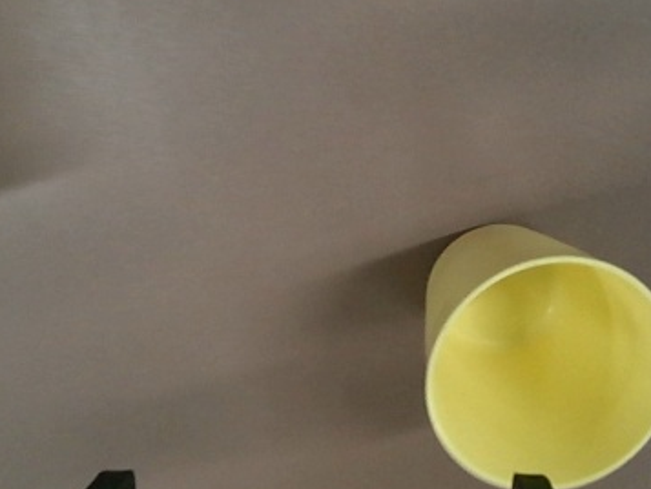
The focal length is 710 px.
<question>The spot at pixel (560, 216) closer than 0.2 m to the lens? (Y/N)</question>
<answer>N</answer>
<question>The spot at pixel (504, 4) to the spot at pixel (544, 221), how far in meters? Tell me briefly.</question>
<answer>Close to 0.084 m.</answer>
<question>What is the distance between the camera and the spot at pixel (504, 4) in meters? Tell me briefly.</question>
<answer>Approximately 0.255 m.</answer>
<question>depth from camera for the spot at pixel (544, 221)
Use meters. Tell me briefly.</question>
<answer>About 0.276 m from the camera.</answer>
